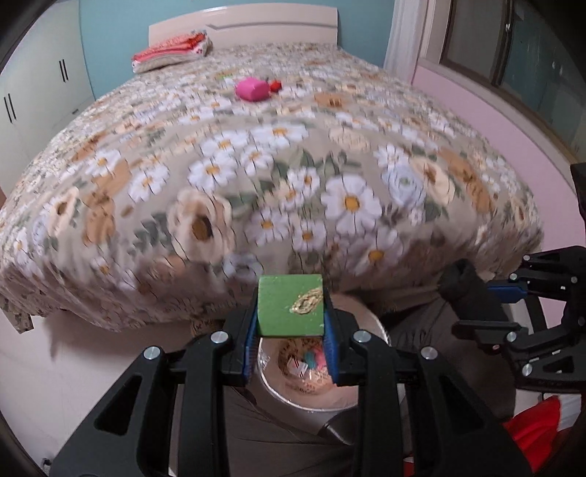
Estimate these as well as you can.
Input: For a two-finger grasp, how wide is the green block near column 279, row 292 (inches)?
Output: 1.2 inches
